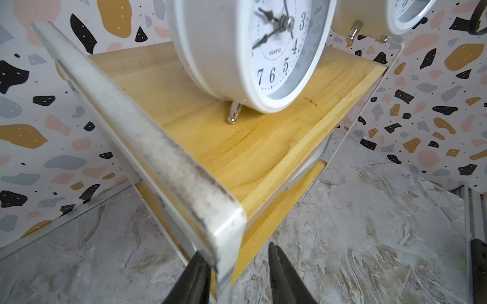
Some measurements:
Question: Side offset from my fingertips to the clock located at 249,45?
Answer: Should be 0.3 cm to the right.

Question: what's the forward distance to the clock located at 249,45 from the fingertips along the approach axis
Answer: 1.6 cm from the fingertips.

